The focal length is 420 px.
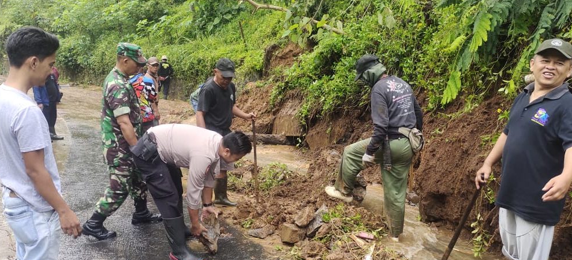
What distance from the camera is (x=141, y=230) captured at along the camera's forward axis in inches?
185

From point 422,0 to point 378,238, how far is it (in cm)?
462

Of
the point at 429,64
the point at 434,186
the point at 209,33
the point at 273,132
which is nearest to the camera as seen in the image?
the point at 434,186

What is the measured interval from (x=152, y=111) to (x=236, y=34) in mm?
9716

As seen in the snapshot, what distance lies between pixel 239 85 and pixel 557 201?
9.31 meters

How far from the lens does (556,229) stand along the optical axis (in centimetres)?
387

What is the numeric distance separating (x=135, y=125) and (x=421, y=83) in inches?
169

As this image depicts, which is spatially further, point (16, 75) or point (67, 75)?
point (67, 75)

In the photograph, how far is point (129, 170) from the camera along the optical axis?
14.3 feet

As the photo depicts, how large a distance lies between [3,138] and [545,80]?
345 cm

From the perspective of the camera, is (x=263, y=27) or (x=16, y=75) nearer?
(x=16, y=75)

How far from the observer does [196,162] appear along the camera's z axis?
3585 mm

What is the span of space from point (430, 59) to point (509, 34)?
167cm

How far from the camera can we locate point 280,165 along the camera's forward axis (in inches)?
266

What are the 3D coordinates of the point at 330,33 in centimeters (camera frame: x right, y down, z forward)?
(90, -196, 853)

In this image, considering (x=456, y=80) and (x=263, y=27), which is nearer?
(x=456, y=80)

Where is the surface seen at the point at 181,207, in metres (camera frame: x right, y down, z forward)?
(-1.04, 0.78, 4.16)

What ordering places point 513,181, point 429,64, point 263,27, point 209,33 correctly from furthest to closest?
1. point 209,33
2. point 263,27
3. point 429,64
4. point 513,181

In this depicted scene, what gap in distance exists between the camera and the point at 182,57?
15497mm

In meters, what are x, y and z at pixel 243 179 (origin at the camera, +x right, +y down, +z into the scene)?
(-0.68, 0.77, 6.60)

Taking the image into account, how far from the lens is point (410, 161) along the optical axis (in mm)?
4488

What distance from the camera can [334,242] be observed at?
4270mm

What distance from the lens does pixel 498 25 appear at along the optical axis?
473 cm
